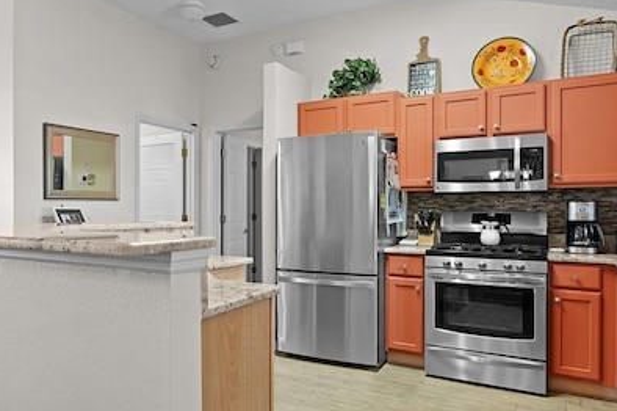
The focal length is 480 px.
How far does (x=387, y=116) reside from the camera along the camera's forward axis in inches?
163

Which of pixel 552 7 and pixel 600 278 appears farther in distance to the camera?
pixel 552 7

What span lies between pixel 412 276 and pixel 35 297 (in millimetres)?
2908

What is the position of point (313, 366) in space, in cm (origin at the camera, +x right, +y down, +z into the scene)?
(3, 130, 385)

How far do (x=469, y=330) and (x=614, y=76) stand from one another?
6.61 feet

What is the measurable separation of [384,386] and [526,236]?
1632 mm

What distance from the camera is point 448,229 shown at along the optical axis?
414 cm

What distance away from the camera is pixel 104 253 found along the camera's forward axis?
1176 mm

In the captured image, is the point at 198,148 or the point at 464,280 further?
the point at 198,148

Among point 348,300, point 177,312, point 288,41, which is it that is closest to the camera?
point 177,312

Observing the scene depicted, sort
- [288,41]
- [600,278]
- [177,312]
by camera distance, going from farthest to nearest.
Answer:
[288,41] → [600,278] → [177,312]

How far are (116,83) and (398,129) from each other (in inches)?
103

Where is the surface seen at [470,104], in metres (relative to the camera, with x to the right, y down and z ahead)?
(1.25, -0.78, 3.89)

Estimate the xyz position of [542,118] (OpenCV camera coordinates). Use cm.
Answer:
(170, -63, 369)

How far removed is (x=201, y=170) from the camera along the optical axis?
548 centimetres

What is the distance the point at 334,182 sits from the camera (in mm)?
3891

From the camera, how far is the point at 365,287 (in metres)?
3.79

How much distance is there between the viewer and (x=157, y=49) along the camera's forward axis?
4873 mm

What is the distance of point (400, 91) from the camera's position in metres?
4.43

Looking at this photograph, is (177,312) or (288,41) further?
(288,41)

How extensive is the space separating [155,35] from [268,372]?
4.16m

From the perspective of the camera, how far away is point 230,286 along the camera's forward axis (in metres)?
1.81

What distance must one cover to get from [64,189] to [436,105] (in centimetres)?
314
